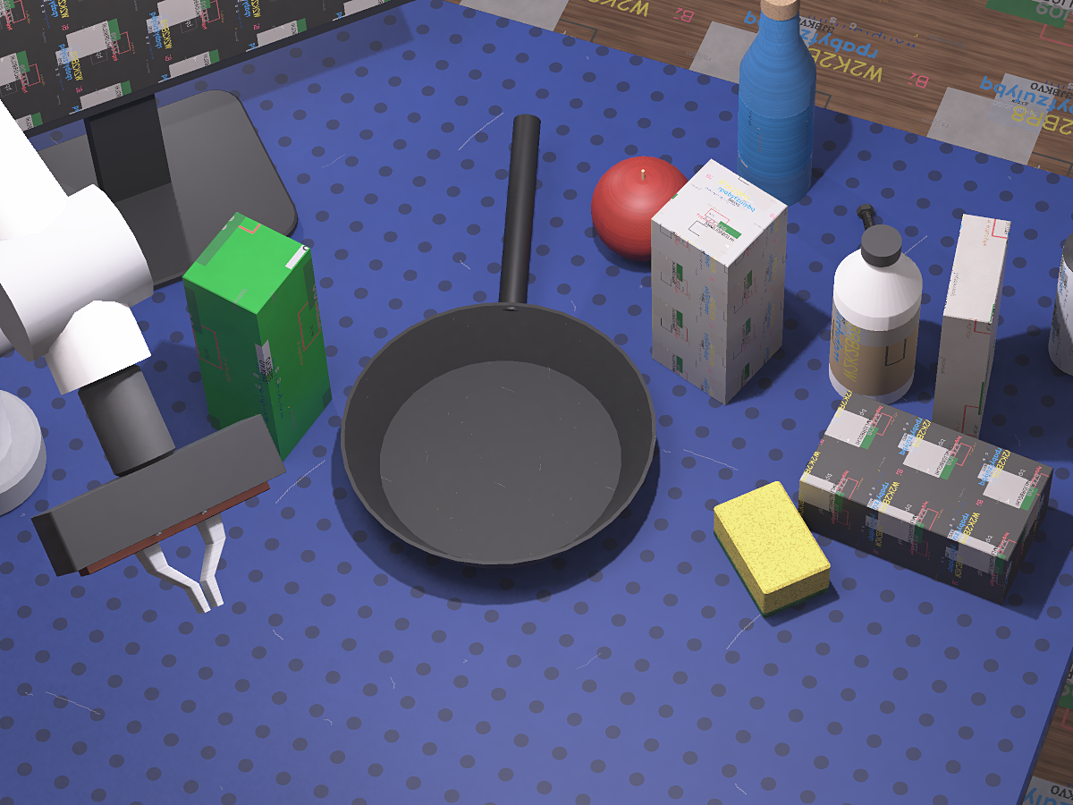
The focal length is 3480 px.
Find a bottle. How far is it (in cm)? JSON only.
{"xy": [875, 318], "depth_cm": 260.2}
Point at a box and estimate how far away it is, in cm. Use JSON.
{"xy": [258, 331], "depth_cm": 254.2}
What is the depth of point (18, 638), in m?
2.606
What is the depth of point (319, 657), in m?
2.588
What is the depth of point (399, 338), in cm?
269.5
